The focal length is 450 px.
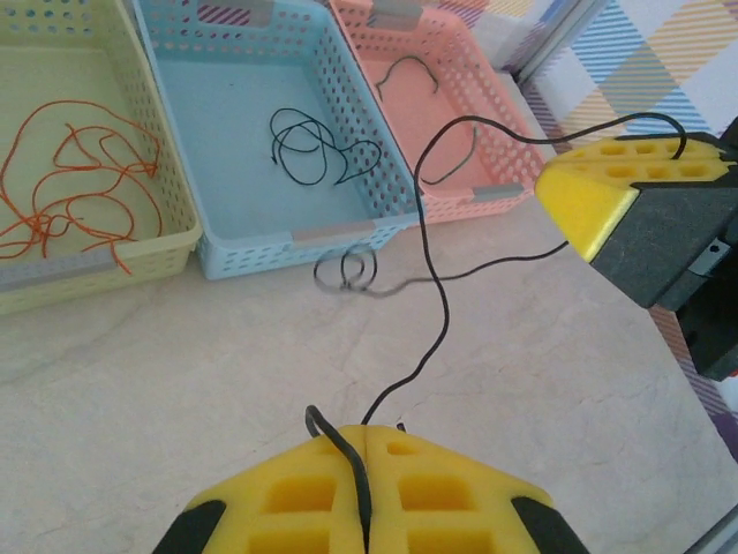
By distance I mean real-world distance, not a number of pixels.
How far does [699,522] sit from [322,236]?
538mm

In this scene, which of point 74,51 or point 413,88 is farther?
point 413,88

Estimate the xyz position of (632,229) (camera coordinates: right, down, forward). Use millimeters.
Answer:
(101, -18, 167)

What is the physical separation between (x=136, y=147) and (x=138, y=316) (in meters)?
0.172

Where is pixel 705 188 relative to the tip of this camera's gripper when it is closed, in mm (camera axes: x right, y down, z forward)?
(116, -66, 60)

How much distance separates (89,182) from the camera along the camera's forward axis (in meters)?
0.397

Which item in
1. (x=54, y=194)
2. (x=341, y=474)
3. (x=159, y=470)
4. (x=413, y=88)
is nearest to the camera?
(x=341, y=474)

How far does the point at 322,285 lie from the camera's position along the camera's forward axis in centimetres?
44.9

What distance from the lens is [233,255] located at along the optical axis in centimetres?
36.6

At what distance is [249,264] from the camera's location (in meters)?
0.396

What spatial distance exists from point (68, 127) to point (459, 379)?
445 millimetres

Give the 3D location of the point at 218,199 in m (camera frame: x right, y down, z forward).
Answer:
(-0.140, -0.077, 0.441)

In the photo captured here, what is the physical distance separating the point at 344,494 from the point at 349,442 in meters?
0.013

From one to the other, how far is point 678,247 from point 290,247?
0.871 ft

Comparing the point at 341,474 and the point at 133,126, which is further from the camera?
the point at 133,126

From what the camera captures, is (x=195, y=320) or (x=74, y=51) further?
(x=74, y=51)

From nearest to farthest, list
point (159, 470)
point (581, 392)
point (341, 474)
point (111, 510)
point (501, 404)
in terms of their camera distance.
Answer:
point (341, 474), point (111, 510), point (159, 470), point (501, 404), point (581, 392)

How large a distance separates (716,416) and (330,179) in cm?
64.9

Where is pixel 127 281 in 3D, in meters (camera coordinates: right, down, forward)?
(-0.189, 0.002, 0.361)

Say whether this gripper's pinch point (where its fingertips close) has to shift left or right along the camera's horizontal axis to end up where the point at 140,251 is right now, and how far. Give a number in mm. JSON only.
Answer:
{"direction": "left", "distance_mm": 153}

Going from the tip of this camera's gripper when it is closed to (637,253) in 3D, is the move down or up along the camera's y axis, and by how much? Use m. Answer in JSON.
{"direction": "up", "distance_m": 0.045}

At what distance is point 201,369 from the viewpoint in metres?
0.370

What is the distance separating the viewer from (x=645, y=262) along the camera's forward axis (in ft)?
0.571

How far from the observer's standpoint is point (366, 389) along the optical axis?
0.420 meters

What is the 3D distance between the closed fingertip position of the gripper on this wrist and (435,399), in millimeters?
368

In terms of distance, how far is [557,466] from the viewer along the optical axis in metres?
0.468

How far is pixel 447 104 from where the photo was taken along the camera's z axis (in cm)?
66.0
